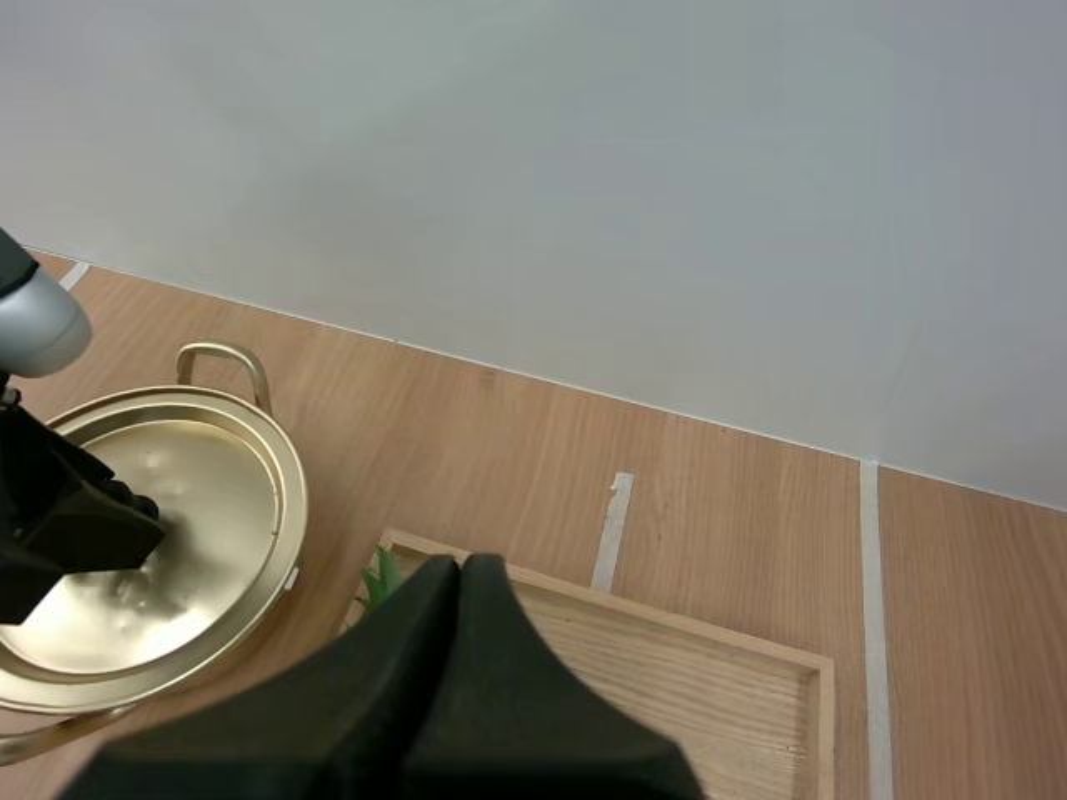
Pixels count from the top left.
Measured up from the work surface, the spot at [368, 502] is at 0 millimetres.
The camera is 378 millimetres above the work surface.
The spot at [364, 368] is 0 millimetres above the work surface.
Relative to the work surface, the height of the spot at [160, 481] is 72 millimetres.
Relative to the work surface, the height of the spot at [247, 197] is 114 millimetres.
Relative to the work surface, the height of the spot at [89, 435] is 68 millimetres.
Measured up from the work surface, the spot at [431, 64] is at 225 millimetres.
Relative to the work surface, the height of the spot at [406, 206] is 136 millimetres.
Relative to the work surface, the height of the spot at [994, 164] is 232 millimetres.
